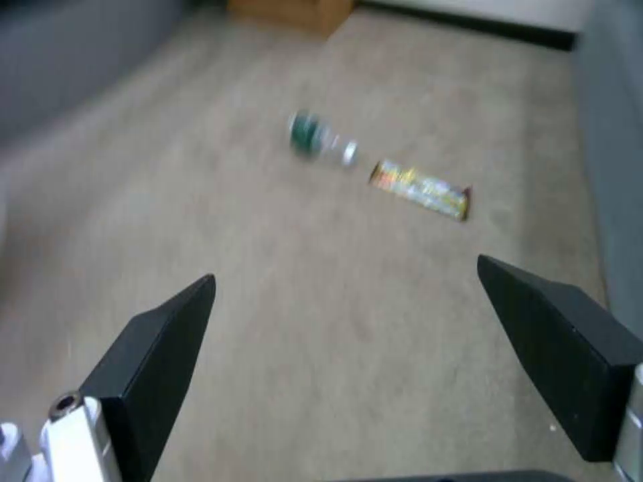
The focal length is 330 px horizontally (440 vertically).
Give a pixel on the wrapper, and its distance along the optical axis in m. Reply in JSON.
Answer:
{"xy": [421, 189], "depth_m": 0.695}

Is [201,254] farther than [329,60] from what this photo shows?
No

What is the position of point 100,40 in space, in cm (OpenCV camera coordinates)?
(-59.9, -39.8, 88.7)

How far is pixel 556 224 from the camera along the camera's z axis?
0.64m

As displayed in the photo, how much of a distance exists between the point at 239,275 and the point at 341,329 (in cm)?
18.7

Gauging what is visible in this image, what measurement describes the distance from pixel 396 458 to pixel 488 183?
1.651ft

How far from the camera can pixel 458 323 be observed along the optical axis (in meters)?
0.51

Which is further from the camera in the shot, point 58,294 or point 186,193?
point 186,193

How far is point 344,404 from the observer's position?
43.3 centimetres

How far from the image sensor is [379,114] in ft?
2.86

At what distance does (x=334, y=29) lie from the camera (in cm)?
121.3

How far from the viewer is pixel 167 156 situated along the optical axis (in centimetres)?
75.1

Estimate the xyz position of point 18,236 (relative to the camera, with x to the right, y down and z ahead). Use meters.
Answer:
(-0.556, 0.001, 0.601)

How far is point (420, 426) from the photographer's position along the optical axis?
418 mm

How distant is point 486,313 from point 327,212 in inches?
12.13

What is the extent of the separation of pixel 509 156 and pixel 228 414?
731mm

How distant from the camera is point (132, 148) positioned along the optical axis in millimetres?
770

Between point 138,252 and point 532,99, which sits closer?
point 138,252

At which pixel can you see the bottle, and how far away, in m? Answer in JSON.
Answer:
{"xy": [315, 136], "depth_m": 0.726}
